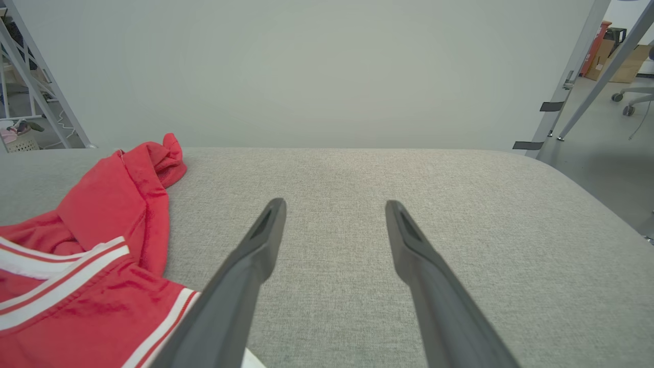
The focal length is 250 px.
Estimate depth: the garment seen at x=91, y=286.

Depth: 6.4 in.

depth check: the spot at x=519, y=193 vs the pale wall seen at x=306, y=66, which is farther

I think the pale wall seen at x=306, y=66.

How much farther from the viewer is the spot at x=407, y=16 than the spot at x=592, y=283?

Roughly 10.1 in farther from the camera.

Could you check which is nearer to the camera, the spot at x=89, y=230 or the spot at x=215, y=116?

The spot at x=89, y=230, by the look of it.

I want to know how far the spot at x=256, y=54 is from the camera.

Around 20.4 in.

